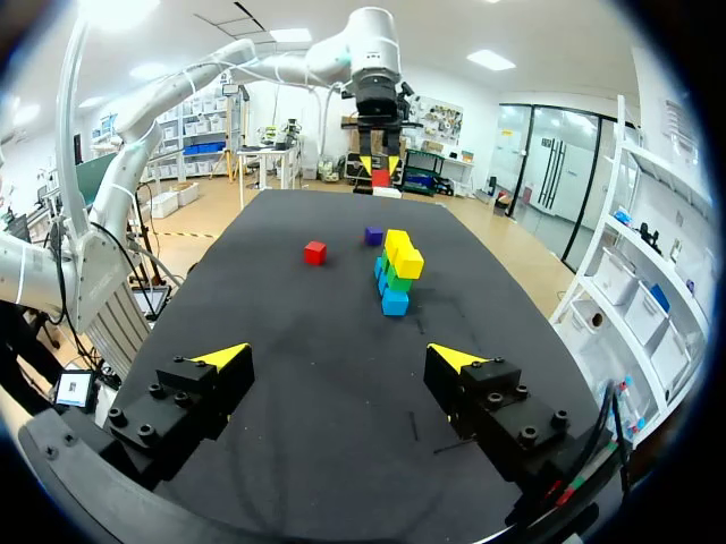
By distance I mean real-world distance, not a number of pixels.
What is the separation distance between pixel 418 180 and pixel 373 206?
11.890ft

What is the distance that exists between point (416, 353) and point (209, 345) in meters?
0.27

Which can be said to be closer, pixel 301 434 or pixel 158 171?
pixel 301 434

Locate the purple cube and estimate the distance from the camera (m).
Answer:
[373, 236], 0.511 m

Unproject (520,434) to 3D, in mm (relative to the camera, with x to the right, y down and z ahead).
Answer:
(43, 43, 37)

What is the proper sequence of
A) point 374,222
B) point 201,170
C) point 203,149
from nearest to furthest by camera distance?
point 374,222 → point 203,149 → point 201,170

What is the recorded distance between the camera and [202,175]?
3841 millimetres

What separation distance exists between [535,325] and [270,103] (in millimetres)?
4644

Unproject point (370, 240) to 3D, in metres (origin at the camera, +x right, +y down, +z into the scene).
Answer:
(0.048, -0.051, 0.515)

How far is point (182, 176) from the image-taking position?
10.849ft

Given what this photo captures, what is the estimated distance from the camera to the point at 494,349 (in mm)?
290

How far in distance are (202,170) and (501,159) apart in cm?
592.0

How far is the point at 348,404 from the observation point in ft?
0.72

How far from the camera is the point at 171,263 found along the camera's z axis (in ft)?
5.24

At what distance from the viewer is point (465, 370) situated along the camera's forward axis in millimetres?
70

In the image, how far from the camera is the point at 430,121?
3.68 meters

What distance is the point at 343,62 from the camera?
344 millimetres

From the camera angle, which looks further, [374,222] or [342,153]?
[342,153]
